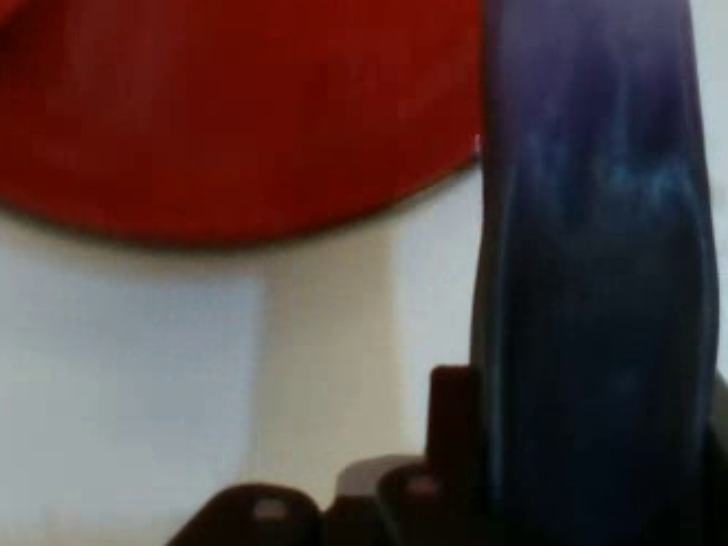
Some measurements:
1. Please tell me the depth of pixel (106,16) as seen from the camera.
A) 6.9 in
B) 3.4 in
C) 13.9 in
C) 13.9 in
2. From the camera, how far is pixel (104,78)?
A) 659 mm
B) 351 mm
B) 351 mm
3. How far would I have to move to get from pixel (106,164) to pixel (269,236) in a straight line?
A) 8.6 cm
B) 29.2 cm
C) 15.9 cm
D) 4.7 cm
D) 4.7 cm
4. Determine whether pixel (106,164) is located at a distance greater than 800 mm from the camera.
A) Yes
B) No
B) No
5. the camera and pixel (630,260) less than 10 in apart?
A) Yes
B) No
A) Yes
